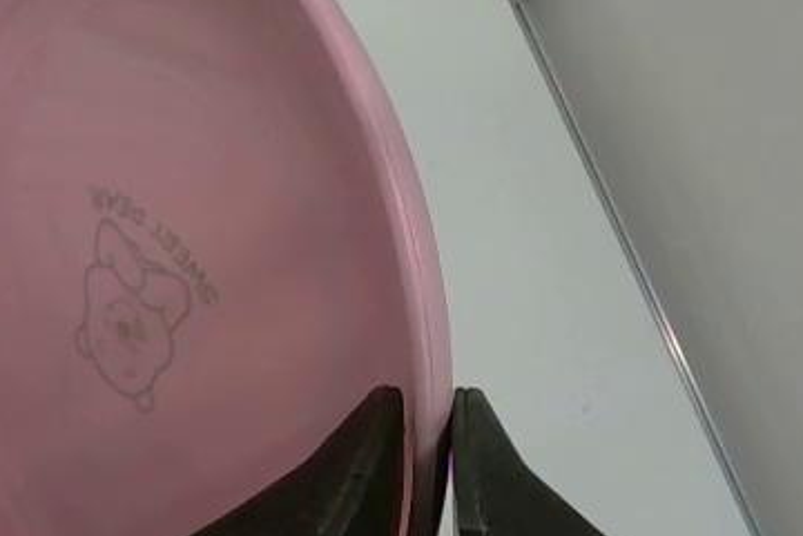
Input: Operator check: the pink plate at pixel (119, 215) left or right of TCP?
Output: left
Input: Camera distance of the pink plate in centimeters?
Output: 19.2 cm
